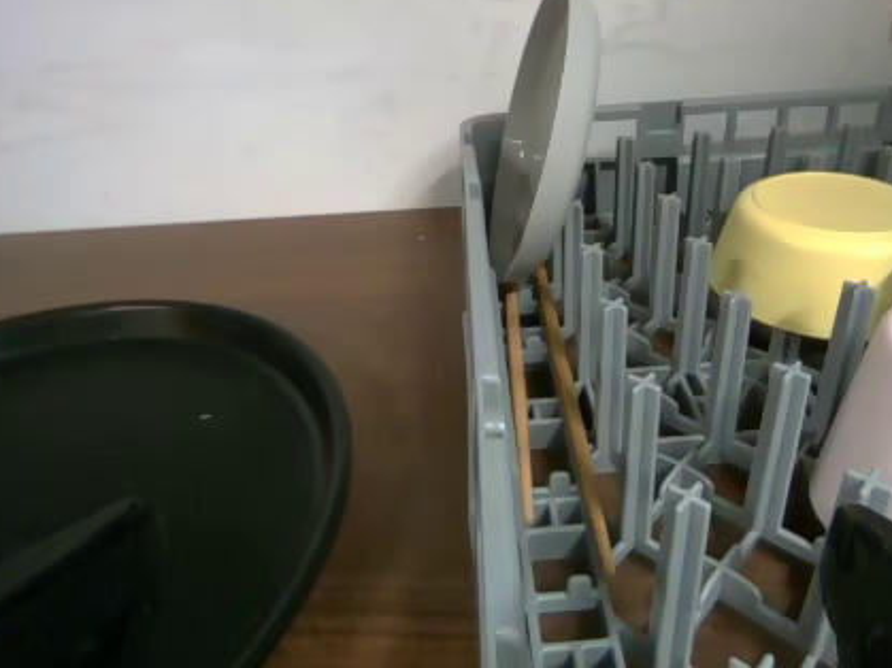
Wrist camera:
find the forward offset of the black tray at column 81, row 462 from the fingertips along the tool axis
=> 21.4 cm.
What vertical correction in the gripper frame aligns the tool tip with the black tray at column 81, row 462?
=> 16.4 cm down.
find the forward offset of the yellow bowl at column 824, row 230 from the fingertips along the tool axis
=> 23.8 cm.
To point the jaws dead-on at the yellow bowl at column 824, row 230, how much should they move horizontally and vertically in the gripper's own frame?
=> 15.8 cm to the right, 4.2 cm down.
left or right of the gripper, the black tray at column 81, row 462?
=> Left.
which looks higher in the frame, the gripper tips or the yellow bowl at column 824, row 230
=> The yellow bowl at column 824, row 230.
